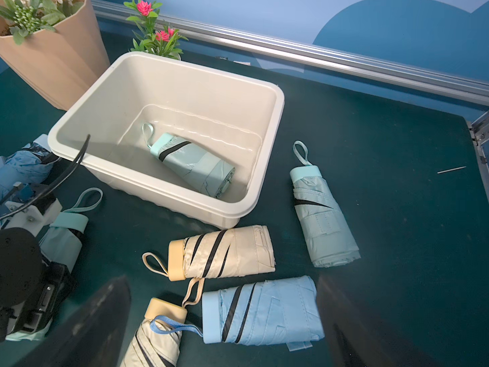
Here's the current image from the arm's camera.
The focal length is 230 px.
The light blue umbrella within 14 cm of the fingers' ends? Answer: No
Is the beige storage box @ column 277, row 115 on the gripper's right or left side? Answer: right
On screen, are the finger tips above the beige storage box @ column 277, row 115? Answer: No
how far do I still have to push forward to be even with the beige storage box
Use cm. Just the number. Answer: 27.6
